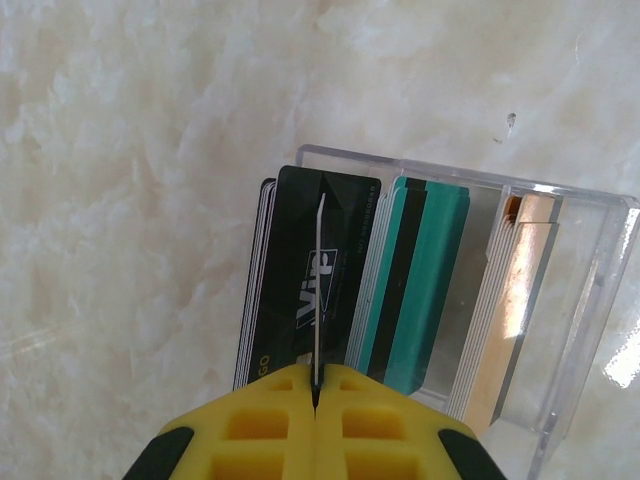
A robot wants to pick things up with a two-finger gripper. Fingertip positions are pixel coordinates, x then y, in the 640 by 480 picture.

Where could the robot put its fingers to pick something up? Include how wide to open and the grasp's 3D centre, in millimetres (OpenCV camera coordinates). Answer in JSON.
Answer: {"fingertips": [[438, 307], [551, 337]], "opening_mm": 41, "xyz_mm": [69, 30, 152]}

